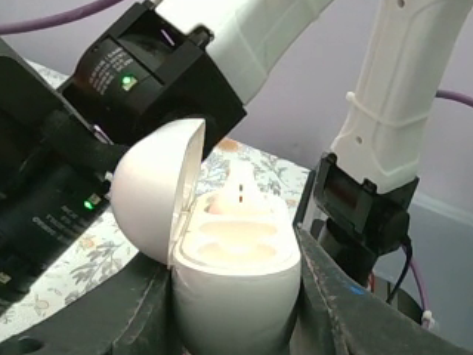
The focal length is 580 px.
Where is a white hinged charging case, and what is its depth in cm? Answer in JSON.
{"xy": [232, 261], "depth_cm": 10.7}
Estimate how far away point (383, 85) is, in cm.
44.4
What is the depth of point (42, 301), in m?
0.464
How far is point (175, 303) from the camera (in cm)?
11.4
